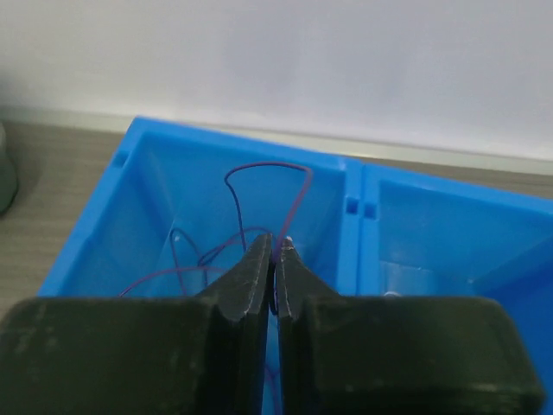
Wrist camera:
TCP advance needed to reach the blue bin at (162, 185) - 3.5 in
the blue bin at (162, 185) left/right of gripper - Left
